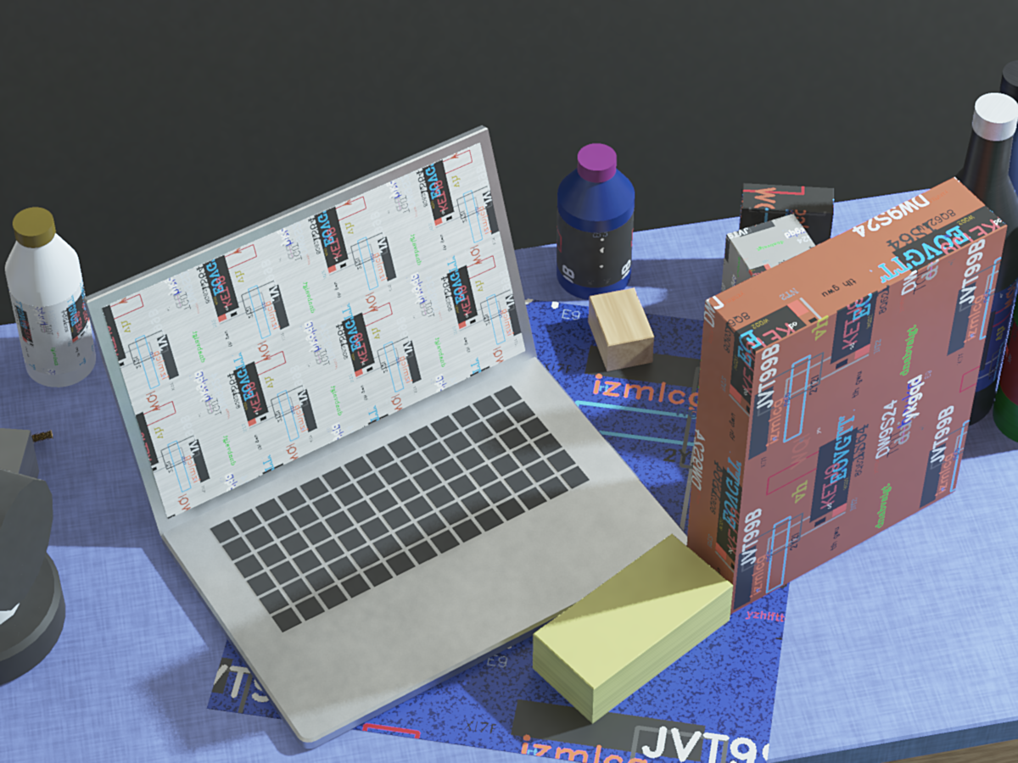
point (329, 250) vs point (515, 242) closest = Point (329, 250)
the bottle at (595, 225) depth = 2.1 m
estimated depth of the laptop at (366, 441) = 2.0 m
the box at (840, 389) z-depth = 1.8 m
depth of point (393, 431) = 2.0 m
